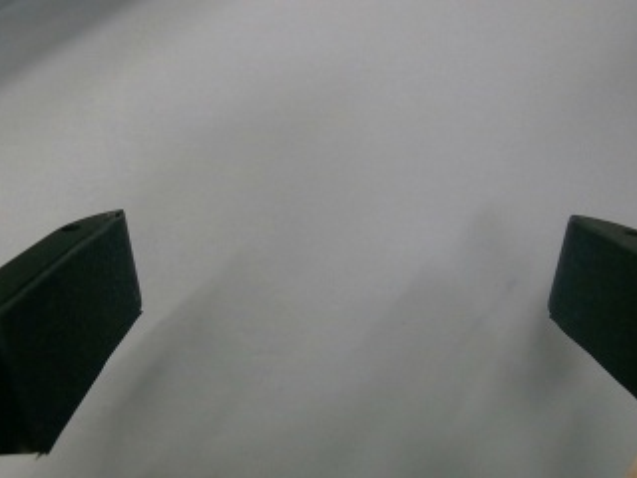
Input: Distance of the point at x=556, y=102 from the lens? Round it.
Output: 14 cm
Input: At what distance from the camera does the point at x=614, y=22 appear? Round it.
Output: 15 cm
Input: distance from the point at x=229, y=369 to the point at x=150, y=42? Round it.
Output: 12 cm
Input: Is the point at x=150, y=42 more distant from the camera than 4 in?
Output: Yep
